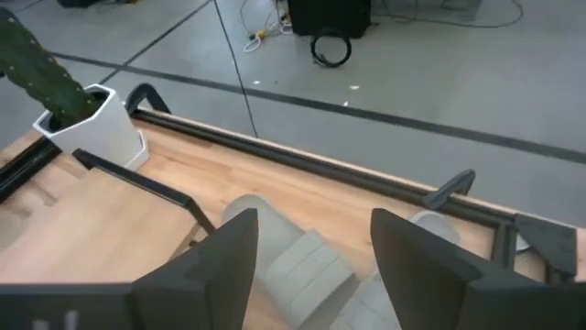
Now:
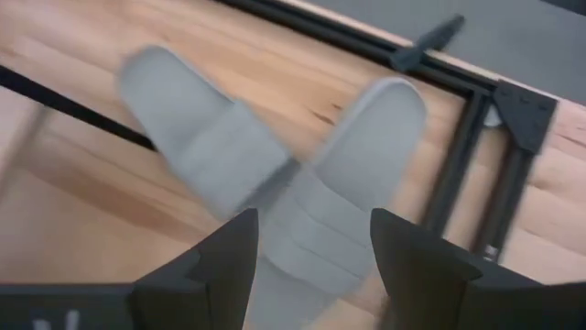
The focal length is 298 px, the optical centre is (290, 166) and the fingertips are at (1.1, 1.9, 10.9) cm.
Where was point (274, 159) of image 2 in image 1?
[341, 271]
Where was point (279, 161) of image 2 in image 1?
[346, 275]
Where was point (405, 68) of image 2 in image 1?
[436, 206]
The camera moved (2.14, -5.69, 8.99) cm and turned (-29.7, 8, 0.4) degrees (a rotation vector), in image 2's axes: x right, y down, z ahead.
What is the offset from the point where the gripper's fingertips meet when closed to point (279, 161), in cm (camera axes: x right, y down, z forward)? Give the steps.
In image 1: (346, 275)
Lens distortion: small
With the camera's turn undone = (346, 275) rotated by (29.7, -8, -0.4) degrees = (301, 115)
Parallax in y = 115 - 161 = -46 px
Pixels from centre = 115 - 166 = -51 px
Depth = (focal length · move down - pixels from centre · move ahead) / parallax = (298 · (-5.69) - (-51) · 8.99) / (-46) = (-1695.62 - (-458.49)) / (-46) = -1237.13 / (-46) = 26.9 cm
Right of the camera = (x - centre x) · depth / focal length = (279 - 290) · 26.9 / 298 = -1.0 cm
Down from the camera = (y - centre y) · depth / focal length = (161 - 166) · 26.9 / 298 = -0.5 cm
From the fingertips = (right, down, depth) - fingertips = (-1.0, -0.5, 26.9) - (1.1, 1.9, 10.9) = (-2.1, -2.4, 16.0) cm
Between the fingers? no
